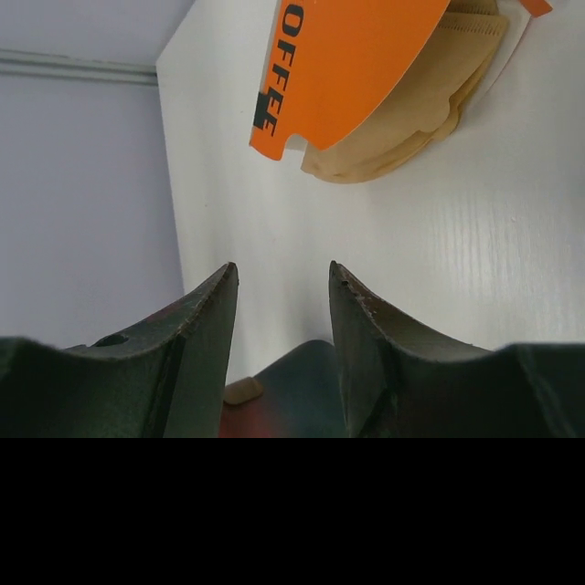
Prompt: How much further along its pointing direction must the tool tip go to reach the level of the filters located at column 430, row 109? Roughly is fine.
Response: 8 cm

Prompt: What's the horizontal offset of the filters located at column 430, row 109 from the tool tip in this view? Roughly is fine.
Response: 7 cm to the right

